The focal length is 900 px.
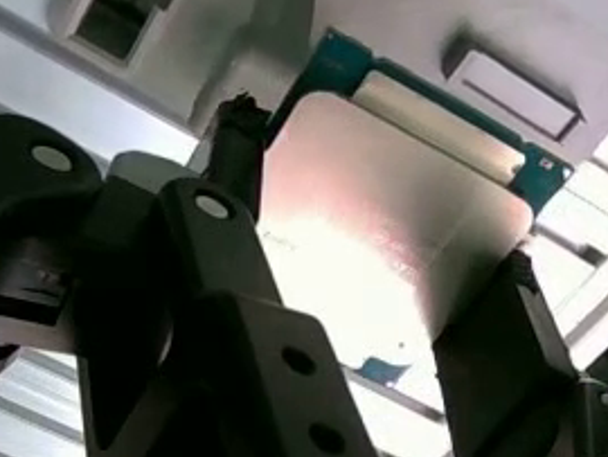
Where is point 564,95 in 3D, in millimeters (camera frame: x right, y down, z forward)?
(103, -52, 358)

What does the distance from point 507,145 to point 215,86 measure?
0.702 ft

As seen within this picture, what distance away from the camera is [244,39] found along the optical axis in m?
0.349

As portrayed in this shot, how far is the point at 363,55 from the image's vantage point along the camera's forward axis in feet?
0.511

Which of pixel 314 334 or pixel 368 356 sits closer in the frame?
pixel 314 334

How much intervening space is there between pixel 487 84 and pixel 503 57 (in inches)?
0.52

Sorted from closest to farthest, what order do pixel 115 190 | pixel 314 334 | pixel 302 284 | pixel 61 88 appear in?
pixel 314 334, pixel 115 190, pixel 302 284, pixel 61 88

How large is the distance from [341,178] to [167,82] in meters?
0.225

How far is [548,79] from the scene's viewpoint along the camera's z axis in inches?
13.95

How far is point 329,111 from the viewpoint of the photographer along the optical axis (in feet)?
0.487

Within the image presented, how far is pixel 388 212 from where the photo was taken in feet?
0.497

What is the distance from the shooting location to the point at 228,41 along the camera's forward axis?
0.351 m

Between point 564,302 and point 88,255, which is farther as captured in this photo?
point 564,302

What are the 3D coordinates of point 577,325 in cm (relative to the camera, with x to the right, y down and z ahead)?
(13.0, 4.6, 42.4)

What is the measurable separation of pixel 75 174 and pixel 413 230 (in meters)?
0.063

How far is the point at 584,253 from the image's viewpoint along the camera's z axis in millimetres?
407

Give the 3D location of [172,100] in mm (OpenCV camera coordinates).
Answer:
(-53, -52, 365)

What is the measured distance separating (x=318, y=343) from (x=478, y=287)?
0.067m

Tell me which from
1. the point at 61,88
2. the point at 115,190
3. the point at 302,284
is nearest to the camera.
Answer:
the point at 115,190

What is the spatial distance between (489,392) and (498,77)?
0.227 m

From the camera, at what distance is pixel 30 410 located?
17.72 inches

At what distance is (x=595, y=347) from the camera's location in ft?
1.406

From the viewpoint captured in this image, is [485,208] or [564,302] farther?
[564,302]
